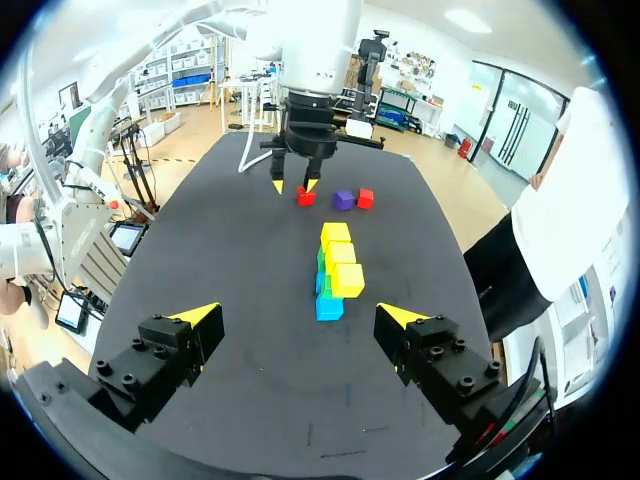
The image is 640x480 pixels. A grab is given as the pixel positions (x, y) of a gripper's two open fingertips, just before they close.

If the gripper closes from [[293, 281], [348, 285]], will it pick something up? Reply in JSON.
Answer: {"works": false, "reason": "finger_hits_object"}

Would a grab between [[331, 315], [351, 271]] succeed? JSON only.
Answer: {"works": false, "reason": "finger_hits_object"}

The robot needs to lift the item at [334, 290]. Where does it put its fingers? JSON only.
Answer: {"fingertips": [[307, 265], [364, 269]]}

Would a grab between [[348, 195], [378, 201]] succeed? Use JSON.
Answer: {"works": true}

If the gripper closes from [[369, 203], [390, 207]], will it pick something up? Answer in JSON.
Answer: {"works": false, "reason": "finger_hits_object"}

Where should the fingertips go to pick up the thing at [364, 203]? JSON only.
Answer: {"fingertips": [[352, 199], [374, 203]]}

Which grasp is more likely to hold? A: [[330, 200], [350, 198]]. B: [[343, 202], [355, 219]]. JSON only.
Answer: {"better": "A", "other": "finger_hits_object"}

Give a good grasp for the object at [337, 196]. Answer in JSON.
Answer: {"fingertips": [[332, 192], [352, 215]]}

